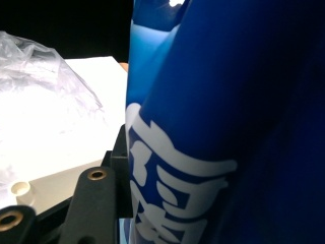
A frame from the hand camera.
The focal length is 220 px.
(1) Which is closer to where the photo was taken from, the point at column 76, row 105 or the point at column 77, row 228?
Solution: point at column 77, row 228
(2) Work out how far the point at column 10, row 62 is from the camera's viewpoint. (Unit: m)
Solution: 0.421
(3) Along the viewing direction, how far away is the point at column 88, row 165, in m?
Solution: 0.264
